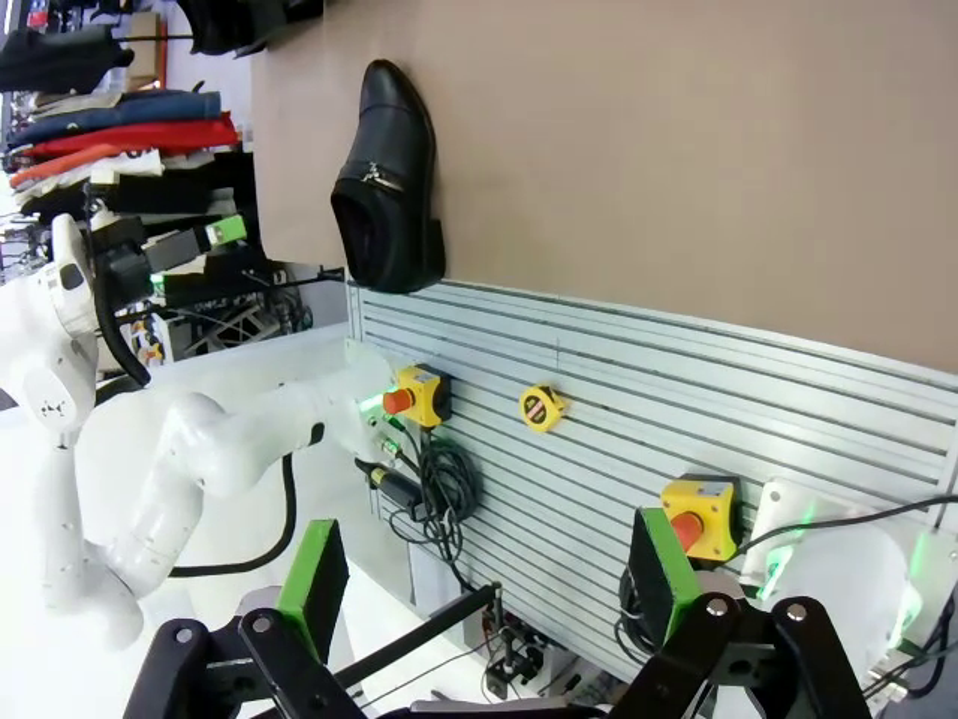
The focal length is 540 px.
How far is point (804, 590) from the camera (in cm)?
41.8
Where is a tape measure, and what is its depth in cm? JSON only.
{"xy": [541, 405], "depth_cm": 70.6}
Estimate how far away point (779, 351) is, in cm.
47.5
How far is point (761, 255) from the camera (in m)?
0.343
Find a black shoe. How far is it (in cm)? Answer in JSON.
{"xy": [391, 232], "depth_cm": 53.9}
